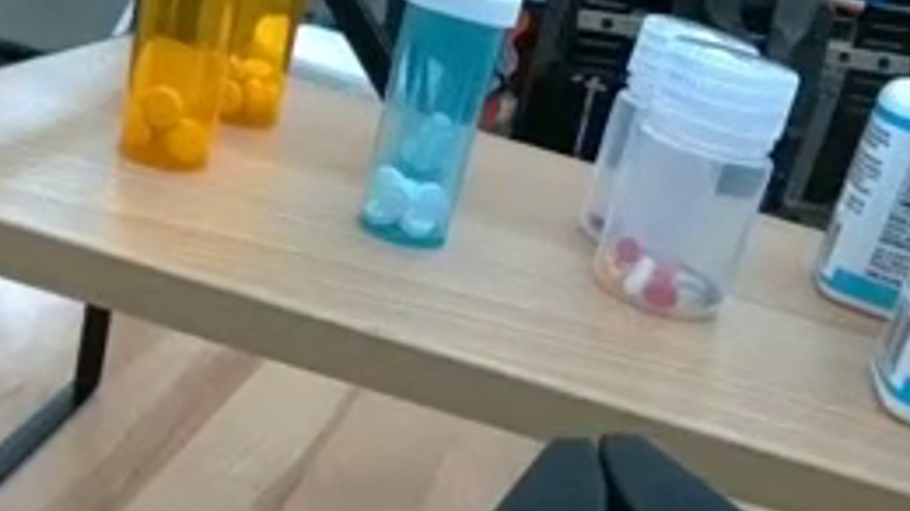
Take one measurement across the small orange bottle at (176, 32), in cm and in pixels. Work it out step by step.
Actual span ≈ 2.2 cm
Edges: (139, 23), (234, 47)
Apparent span = √((234 − 139)² + (47 − 23)²) = 98 px
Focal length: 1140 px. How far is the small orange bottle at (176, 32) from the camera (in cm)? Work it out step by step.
Distance = focal length × actual span / apparent span = 1140 × 2.2 / 98 = 25.6 cm
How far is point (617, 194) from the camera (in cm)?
26.5
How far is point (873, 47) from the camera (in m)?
0.568
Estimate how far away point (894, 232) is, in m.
0.304
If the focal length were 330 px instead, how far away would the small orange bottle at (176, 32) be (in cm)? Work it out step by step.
Distance = focal length × actual span / apparent span = 330 × 2.2 / 98 = 7.4 cm
